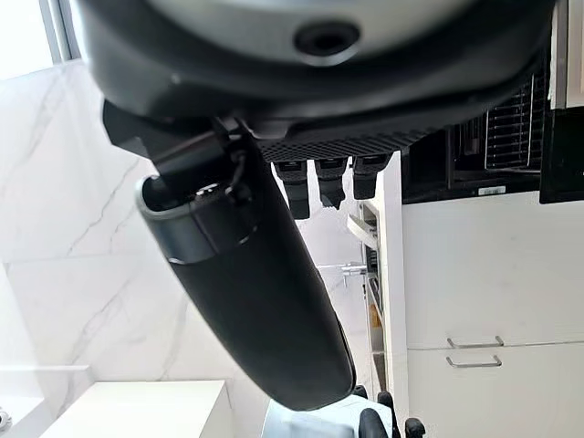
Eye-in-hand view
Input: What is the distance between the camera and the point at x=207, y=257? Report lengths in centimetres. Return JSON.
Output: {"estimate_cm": 6.4}
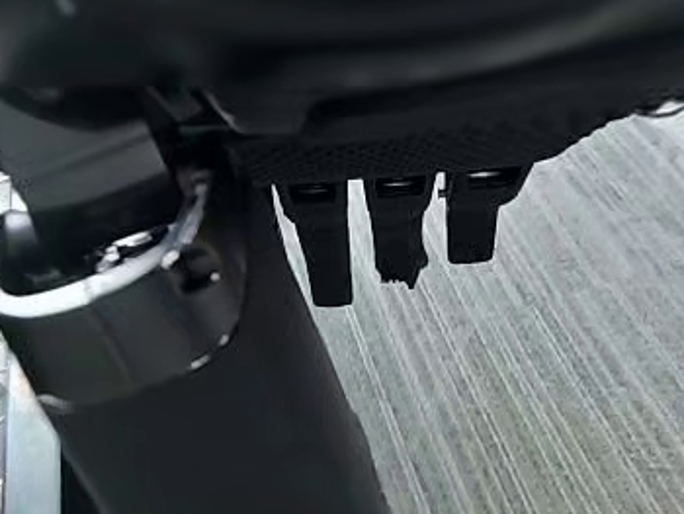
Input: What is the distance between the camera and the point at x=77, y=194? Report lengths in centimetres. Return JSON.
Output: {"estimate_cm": 5.6}
